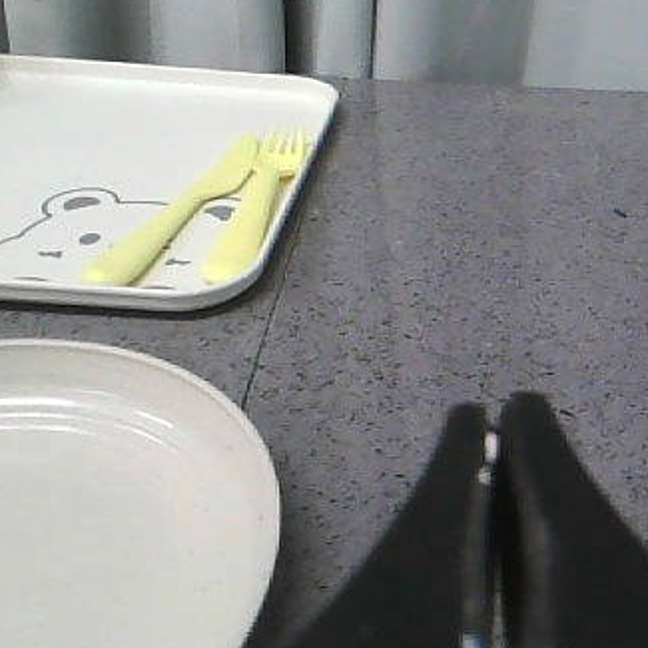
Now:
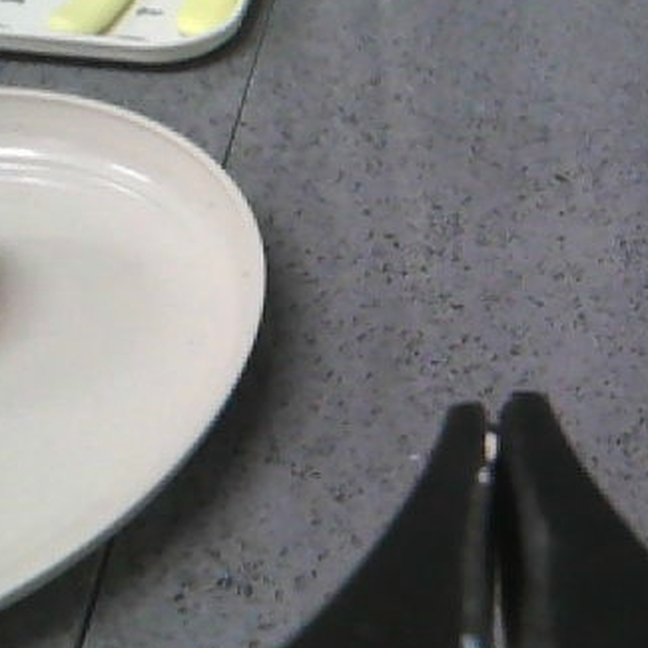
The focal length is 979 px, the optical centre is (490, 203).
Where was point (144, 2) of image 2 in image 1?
[173, 253]
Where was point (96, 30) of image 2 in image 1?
[128, 281]
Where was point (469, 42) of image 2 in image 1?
[476, 282]
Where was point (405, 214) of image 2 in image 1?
[416, 452]
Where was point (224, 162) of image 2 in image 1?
[242, 405]
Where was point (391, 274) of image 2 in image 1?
hidden
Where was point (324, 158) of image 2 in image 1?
[337, 398]
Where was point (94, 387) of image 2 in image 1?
[108, 640]
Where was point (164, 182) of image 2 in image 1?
[185, 427]
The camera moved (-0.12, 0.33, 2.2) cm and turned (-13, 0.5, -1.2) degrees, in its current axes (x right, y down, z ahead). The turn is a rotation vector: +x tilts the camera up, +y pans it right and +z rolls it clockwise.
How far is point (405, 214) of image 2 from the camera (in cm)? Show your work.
Same point in image 1: (416, 452)
Lens distortion: small
Corrected for the turn = (416, 452) rotated by (13, -0.5, 1.2) degrees = (407, 223)
Shift in y = 223 - 214 = 9 px, too small to triangulate
Estimated depth ≈ 34.6 cm
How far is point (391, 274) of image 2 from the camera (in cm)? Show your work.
Same point in image 1: hidden, so can't triangulate
Estimated depth ≈ 32.3 cm
